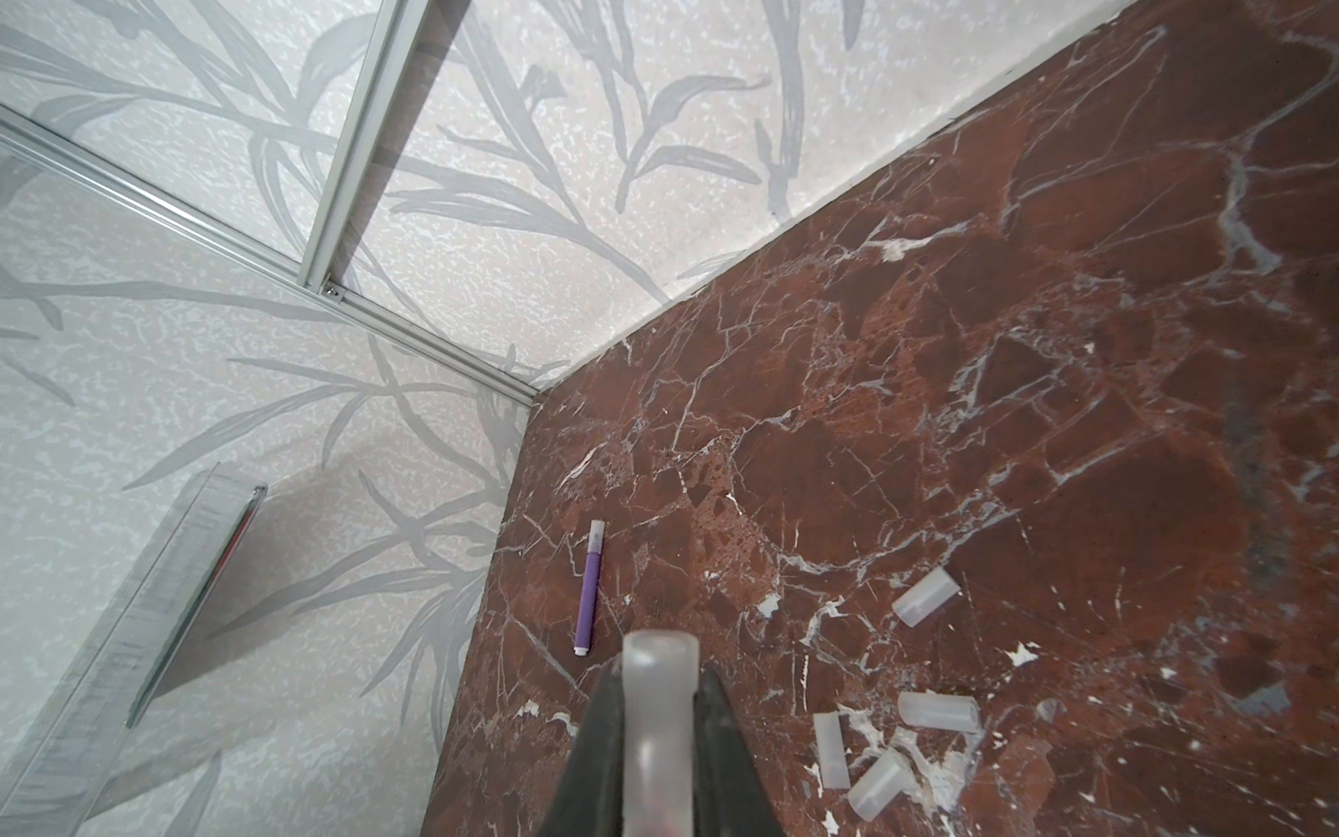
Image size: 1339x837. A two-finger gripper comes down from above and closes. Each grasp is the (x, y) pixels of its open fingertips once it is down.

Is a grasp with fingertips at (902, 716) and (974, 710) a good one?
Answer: No

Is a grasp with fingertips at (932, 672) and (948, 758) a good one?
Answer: Yes

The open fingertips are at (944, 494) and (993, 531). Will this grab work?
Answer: No

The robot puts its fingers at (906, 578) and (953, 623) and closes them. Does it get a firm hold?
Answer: Yes

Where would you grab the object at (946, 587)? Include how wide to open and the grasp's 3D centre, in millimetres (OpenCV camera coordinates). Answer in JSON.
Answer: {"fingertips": [[907, 573], [952, 627]], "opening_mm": 36, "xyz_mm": [164, 99, 280]}

